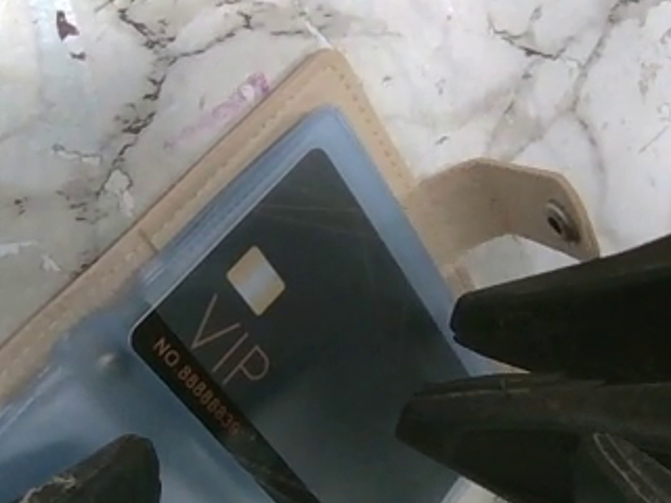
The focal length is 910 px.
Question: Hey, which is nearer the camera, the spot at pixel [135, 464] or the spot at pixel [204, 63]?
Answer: the spot at pixel [135, 464]

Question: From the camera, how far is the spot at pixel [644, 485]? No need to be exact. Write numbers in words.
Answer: eleven centimetres

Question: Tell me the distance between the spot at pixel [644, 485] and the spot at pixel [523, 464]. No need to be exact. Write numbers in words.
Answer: six centimetres

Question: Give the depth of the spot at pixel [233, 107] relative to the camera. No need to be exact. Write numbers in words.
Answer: eighteen centimetres

